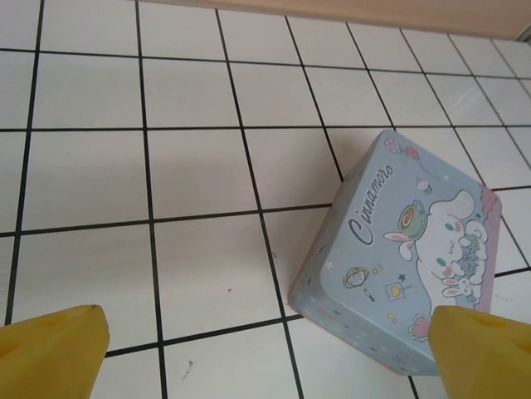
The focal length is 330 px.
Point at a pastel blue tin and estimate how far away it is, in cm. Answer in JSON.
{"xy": [406, 266], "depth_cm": 23.9}
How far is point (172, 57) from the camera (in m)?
0.38
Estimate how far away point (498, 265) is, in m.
0.36
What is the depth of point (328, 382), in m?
0.26
